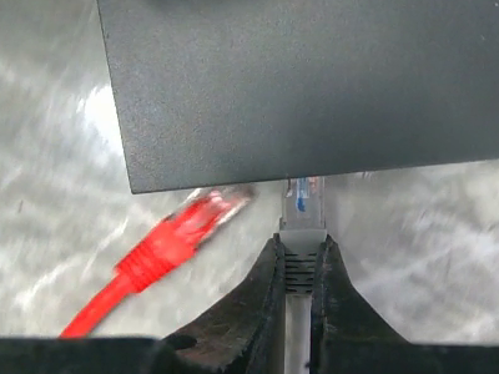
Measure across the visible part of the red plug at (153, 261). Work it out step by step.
Physical span: about 1.2 cm
Edge pixels: (137, 244), (166, 274)
Apparent span = sqrt((166 - 137)^2 + (274 - 244)^2) = 42 px
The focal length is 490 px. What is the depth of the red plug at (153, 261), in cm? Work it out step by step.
Depth = focal length * physical span / apparent span = 490 * 1.2 / 42 = 14.0 cm
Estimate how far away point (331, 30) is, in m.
0.12
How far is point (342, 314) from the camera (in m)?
0.09
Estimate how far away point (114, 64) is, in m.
0.12
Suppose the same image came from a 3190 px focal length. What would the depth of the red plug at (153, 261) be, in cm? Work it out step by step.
Depth = focal length * physical span / apparent span = 3190 * 1.2 / 42 = 91.1 cm
